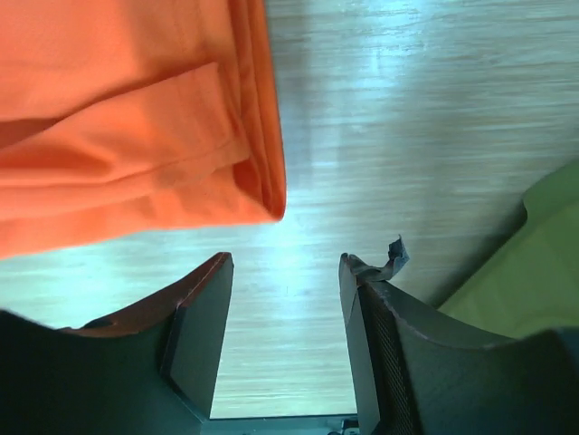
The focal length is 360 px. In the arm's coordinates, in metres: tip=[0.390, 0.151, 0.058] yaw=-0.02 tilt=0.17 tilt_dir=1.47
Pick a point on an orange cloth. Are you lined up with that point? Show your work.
Orange cloth: at (139, 118)
Spot straight below the gripper: (284, 208)
Error right in the image ≈ -0.057 m
Error up in the image ≈ 0.050 m
Image right, in the arm's axes = (cos(yaw), sin(yaw)) = (cos(-0.02), sin(-0.02)) = (1.000, -0.020)
Image up, in the arm's axes = (-sin(yaw), cos(yaw)) = (0.020, 1.000)
Move = error right × image right + error up × image up = -0.057 × (1.000, -0.020) + 0.050 × (0.020, 1.000) = (-0.056, 0.051) m
New position = tip + move = (0.390, 0.151) + (-0.056, 0.051) = (0.334, 0.202) m
Distance to move = √((-0.056)² + 0.051²) = 0.076 m
Lined up (within 0.02 m)? 0.076 ≥ 0.02, so no
